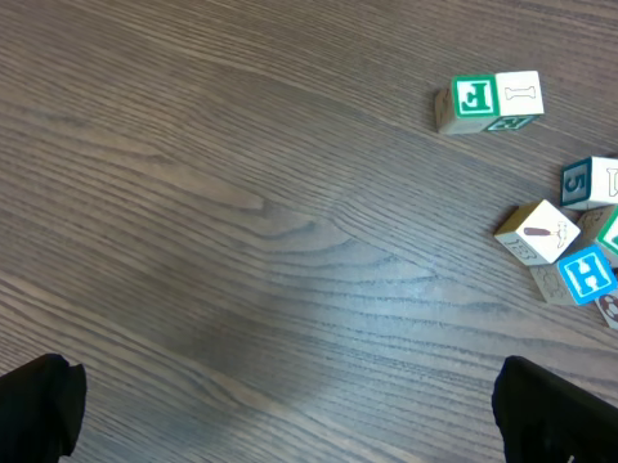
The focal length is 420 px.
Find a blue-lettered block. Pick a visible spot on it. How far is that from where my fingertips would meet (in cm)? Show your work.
Where the fingertips would meet: at (268, 380), depth: about 9.5 cm
Blue-lettered block: at (576, 281), depth: about 26.1 cm
Ahead = object depth - fingertip depth = 26.1 - 9.5 = 16.6 cm
Right of the fingertips: about 19.3 cm
Down from the fingertips: about -0.3 cm
Straight-line distance = sqrt(ahead^2 + right^2 + down^2) = sqrt(16.6^2 + 19.3^2 + (-0.3)^2) = 25.5 cm
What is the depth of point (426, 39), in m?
0.319
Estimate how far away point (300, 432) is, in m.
0.281
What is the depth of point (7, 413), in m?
0.074
